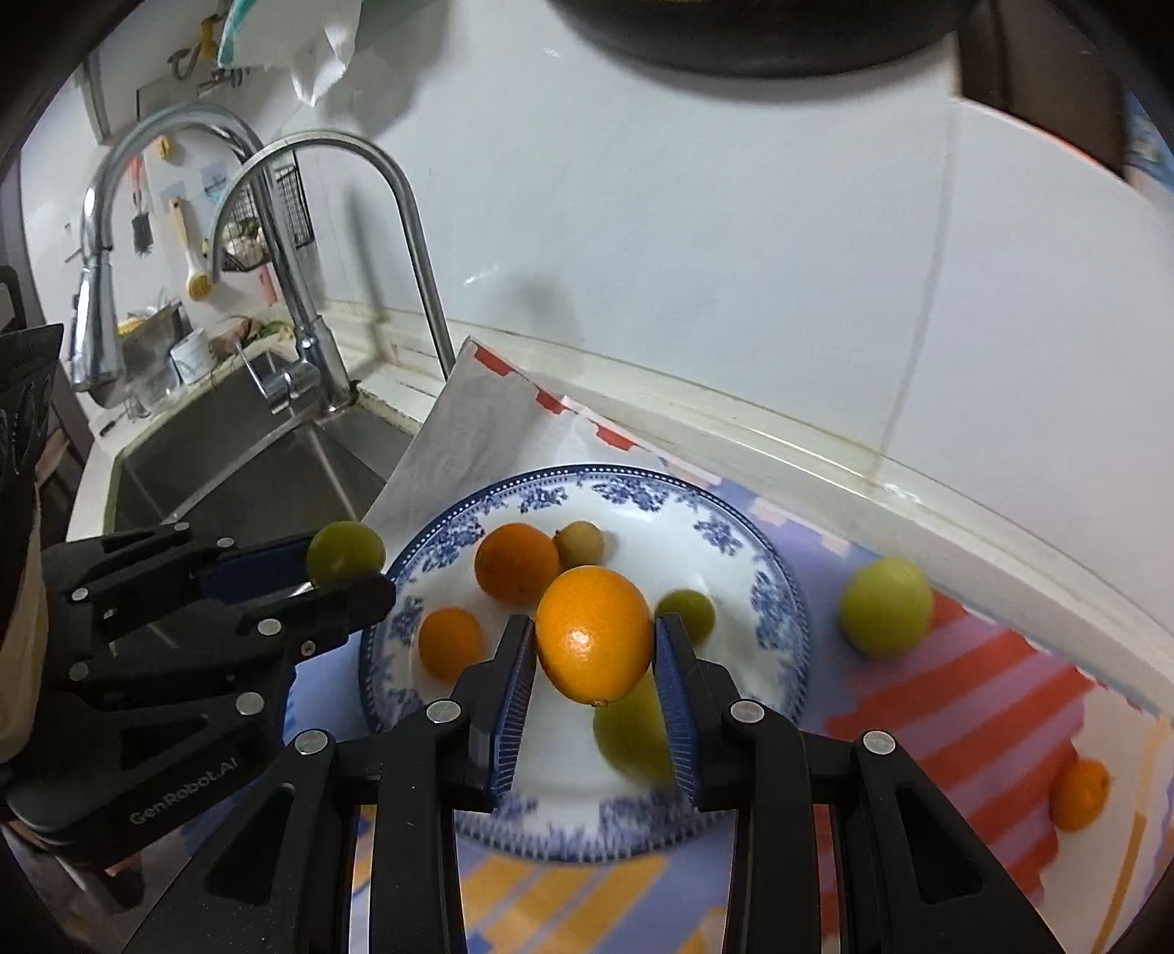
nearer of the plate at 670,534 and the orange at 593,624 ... orange
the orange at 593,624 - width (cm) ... 3
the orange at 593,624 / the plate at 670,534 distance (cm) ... 14
